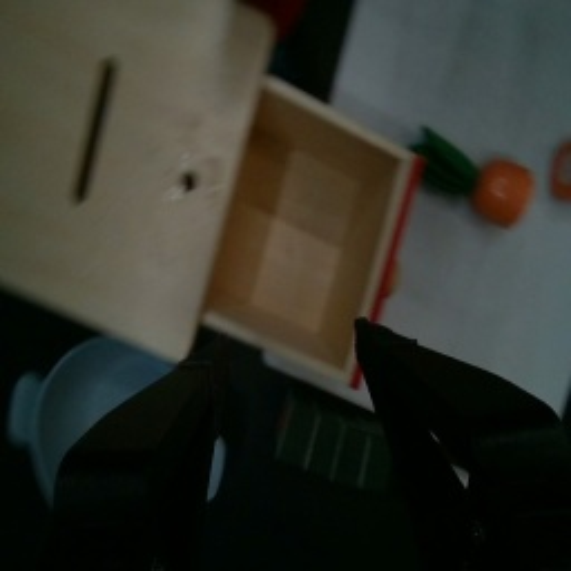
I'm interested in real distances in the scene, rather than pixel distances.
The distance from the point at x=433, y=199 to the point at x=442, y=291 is 6 cm.
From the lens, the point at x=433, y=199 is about 31 cm away.
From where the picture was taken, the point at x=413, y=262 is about 32 cm away.
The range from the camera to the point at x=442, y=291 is 32 cm.
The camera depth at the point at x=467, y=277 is 32 cm.
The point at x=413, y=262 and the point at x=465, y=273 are 5 cm apart.
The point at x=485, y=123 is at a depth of 31 cm.
